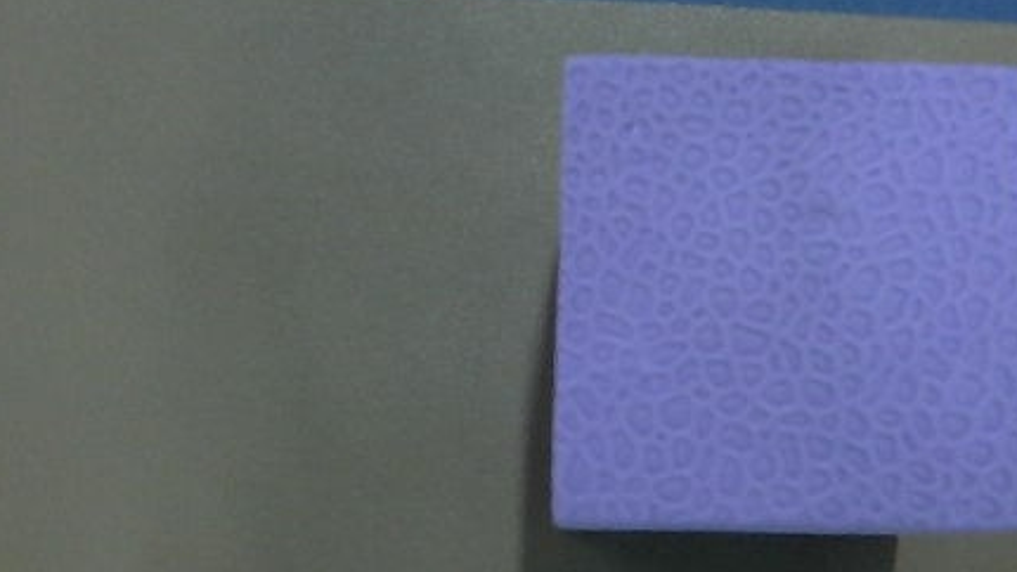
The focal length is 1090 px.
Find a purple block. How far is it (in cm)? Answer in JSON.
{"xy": [795, 301], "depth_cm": 13.9}
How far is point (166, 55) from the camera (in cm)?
20.3
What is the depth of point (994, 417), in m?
0.137
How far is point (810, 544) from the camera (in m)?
0.194
